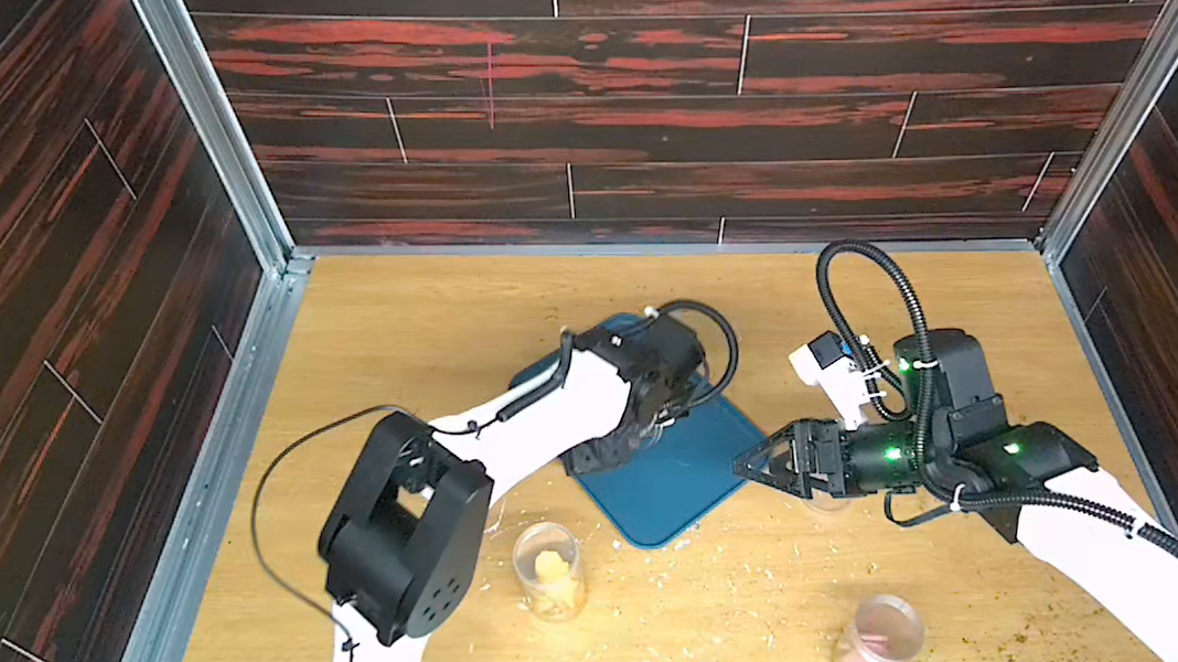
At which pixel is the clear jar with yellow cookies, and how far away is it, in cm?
(548, 558), 86.0 cm
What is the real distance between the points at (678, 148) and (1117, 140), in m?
0.586
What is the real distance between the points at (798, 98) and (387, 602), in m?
0.788
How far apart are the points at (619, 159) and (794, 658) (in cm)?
66.5
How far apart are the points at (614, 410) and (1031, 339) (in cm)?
74.8
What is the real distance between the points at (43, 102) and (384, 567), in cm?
59.5
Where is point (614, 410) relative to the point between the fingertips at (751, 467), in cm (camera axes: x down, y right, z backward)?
-6.5, -12.9, 10.8
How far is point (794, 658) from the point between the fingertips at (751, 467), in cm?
24.0
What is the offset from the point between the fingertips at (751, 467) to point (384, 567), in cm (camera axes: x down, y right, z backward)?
2.4, -27.7, 24.2
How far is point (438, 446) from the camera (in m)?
0.542
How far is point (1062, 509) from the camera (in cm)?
52.5
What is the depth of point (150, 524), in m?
0.944
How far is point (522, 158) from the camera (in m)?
1.109
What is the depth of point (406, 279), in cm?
120.8
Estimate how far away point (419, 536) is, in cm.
51.5
